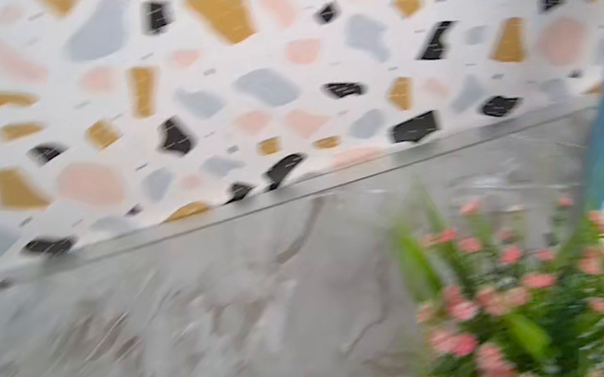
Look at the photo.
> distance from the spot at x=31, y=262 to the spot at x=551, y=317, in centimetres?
The distance of the spot at x=31, y=262 from the spot at x=551, y=317 is about 48.7 centimeters.
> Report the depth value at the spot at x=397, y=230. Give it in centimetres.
The camera is separated from the spot at x=397, y=230 by 47.5 centimeters.
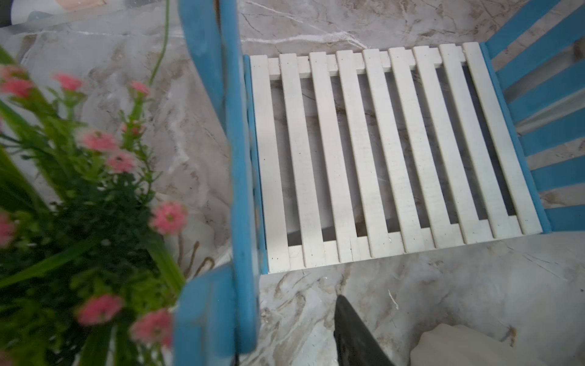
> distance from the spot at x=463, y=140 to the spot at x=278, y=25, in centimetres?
The distance of the spot at x=463, y=140 from the spot at x=278, y=25 is about 24.6 centimeters.
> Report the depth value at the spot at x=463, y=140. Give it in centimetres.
The camera is separated from the spot at x=463, y=140 by 22.4 centimeters.
